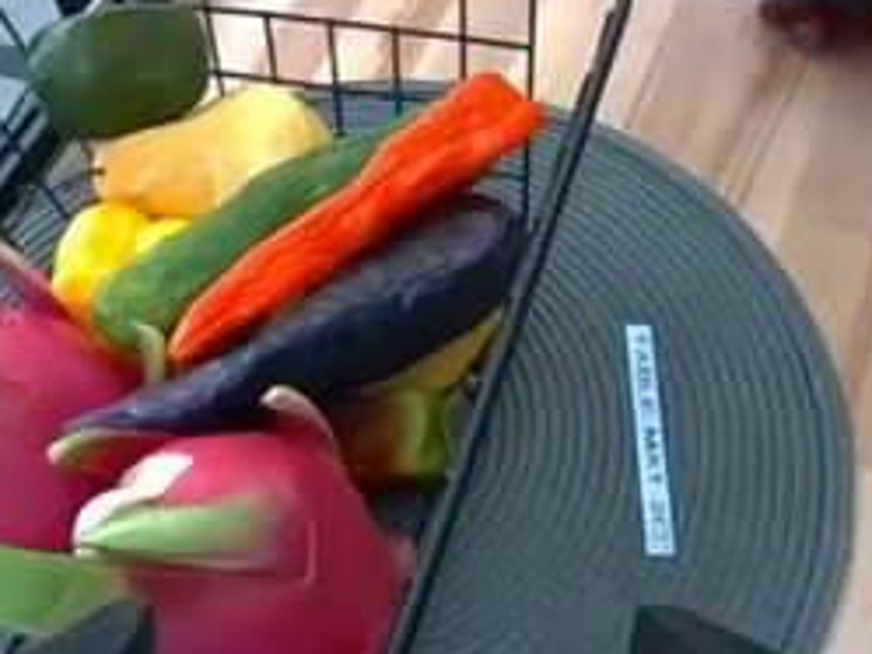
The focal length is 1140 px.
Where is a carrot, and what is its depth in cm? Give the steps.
Location: (376, 190)
Edge pixels: (172, 357), (520, 91)
Size in pixels = √((520 − 172)² + (357 − 91)²) = 438 px
True size ≈ 14.0 cm
Depth = focal length × true size ÷ size in pixels = 1140 × 14.0 ÷ 438 = 36.4 cm
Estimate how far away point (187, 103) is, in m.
0.419
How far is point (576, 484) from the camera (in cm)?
39.8
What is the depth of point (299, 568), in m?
0.280
